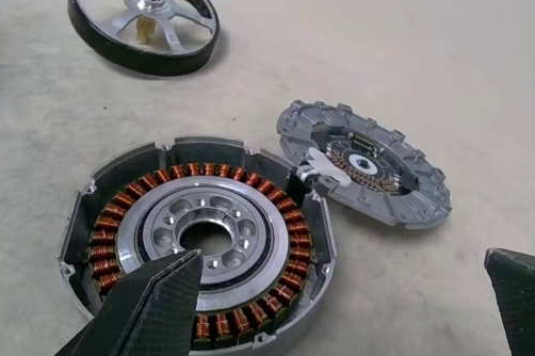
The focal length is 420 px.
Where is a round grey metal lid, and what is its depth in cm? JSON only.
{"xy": [369, 170], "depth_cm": 16.0}
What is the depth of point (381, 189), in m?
0.151
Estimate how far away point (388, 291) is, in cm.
13.6
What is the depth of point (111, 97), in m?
0.160
